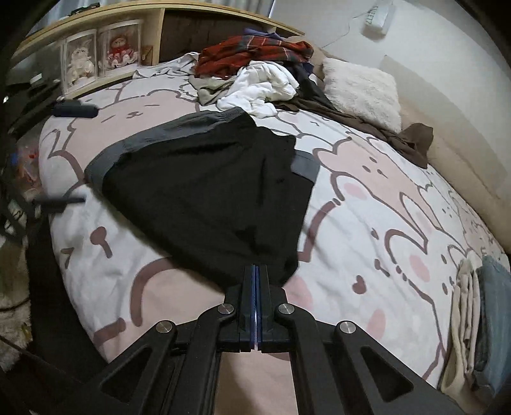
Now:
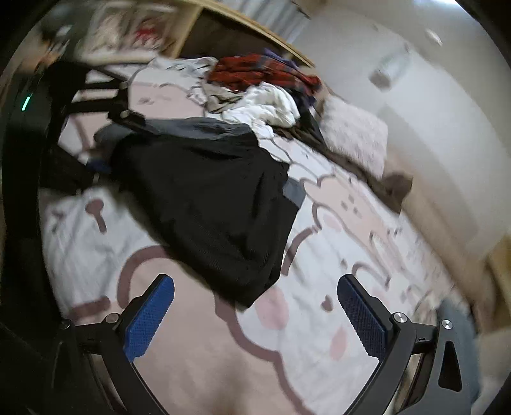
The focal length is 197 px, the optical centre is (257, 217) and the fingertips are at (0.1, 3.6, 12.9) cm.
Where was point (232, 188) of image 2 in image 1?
[231, 178]
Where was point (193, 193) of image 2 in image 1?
[188, 195]
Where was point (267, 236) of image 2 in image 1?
[278, 223]
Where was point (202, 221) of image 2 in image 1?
[204, 222]
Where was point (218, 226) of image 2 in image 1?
[222, 224]
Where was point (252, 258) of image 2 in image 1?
[264, 251]
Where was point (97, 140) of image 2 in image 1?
[88, 169]
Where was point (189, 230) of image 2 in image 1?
[189, 236]
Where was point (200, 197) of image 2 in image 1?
[197, 197]
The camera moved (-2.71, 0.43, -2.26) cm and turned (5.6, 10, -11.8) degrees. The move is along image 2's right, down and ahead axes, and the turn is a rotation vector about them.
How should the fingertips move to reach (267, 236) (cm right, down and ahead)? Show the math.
Match in image 1: (278, 223)
Lens distortion: small
Without the rotation = (278, 223) rotated by (-5.6, -10, 11.8) degrees = (240, 243)
Parallax in x = 240 − 267 = -27 px
Pixels from centre = 240 − 257 = -17 px
Depth = (focal length × move right − pixels from centre × move ahead) / parallax = (197 × (-2.71) − (-17) × (-2.26)) / (-27) = (-533.87 − 38.42) / (-27) = -572.29 / (-27) = 21.2 cm
Right of the camera = (x − centre x) × depth / focal length = (267 − 257) × 21.2 / 197 = 1.1 cm
Down from the camera = (y − centre y) × depth / focal length = (236 − 217) × 21.2 / 197 = 2.0 cm
Offset = (right, down, depth) − fingertips = (1.1, 2.0, 21.2) − (0.1, 3.6, 12.9) = (1.0, -1.6, 8.3) cm
Between the fingers? no
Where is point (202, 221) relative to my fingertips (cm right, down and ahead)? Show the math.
Match in image 1: (204, 222)
Lens distortion: small
Without the rotation = (204, 222) rotated by (-5.6, -10, 11.8) degrees = (163, 227)
Parallax in x = 163 − 202 = -39 px
Pixels from centre = 163 − 257 = -94 px
Depth = (focal length × move right − pixels from centre × move ahead) / parallax = (197 × (-2.71) − (-94) × (-2.26)) / (-39) = (-533.87 − 212.44) / (-39) = -746.31 / (-39) = 19.1 cm
Right of the camera = (x − centre x) × depth / focal length = (202 − 257) × 19.1 / 197 = -5.3 cm
Down from the camera = (y − centre y) × depth / focal length = (221 − 217) × 19.1 / 197 = 0.4 cm
Offset = (right, down, depth) − fingertips = (-5.3, 0.4, 19.1) − (0.1, 3.6, 12.9) = (-5.4, -3.2, 6.2) cm
Between the fingers? no
